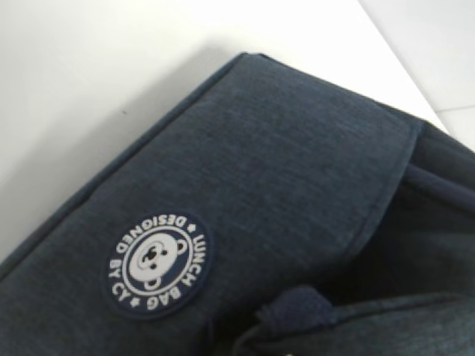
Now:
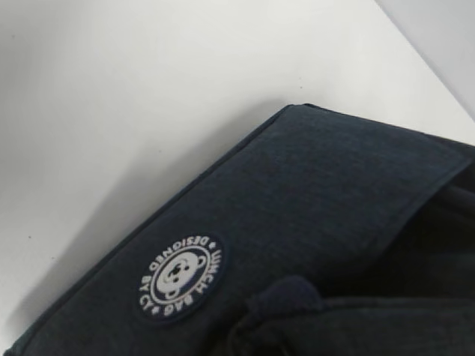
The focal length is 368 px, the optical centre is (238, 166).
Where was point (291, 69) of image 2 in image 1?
[236, 24]
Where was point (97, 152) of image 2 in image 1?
[22, 102]
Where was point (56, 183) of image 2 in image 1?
out of view
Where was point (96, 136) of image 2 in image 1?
[21, 85]
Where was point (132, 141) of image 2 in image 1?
[63, 92]
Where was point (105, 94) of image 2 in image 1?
[30, 40]
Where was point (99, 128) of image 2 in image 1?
[24, 76]
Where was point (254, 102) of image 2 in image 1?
[197, 57]
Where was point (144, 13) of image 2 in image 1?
out of view
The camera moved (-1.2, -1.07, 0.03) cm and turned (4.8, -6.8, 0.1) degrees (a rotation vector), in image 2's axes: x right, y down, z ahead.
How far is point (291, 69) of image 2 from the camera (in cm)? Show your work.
Match in image 1: (236, 24)
Lens distortion: small
With the camera's turn undone = (236, 24) rotated by (-4.8, 6.8, -0.1) degrees = (279, 58)
Shift in x = 279 − 291 = -12 px
Pixels from centre = 279 − 238 = 41 px
Depth = (focal length × move right − pixels from centre × move ahead) / shift = (368 × (-1.2) − 41 × 0.03) / (-12) = (-441.6 − 1.23) / (-12) = -442.83 / (-12) = 36.9 cm
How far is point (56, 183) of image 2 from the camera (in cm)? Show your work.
Match in image 1: out of view, so can't triangulate
Estimated depth ≈ 24.8 cm
